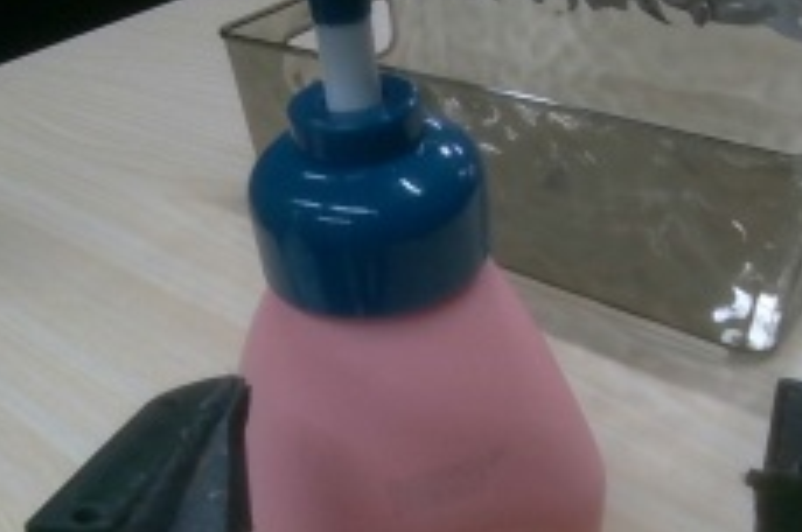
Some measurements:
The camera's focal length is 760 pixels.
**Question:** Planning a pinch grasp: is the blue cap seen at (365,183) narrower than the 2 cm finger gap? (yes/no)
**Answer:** no

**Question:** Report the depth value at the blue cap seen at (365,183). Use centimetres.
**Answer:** 10.8 cm

